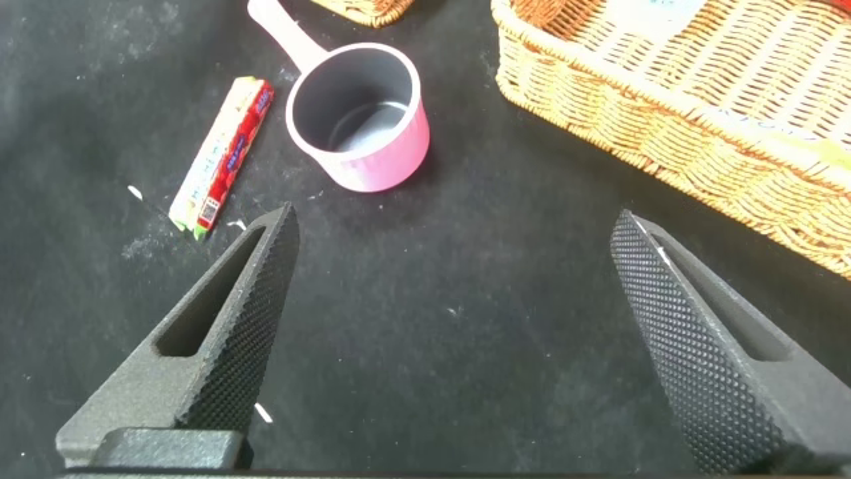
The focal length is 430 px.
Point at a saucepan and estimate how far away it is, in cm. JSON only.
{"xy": [355, 113], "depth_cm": 32.7}
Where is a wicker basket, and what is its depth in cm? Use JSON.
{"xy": [628, 91], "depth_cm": 22.0}
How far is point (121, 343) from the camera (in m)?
0.31
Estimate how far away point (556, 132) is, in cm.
29.1
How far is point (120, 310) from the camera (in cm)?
31.7
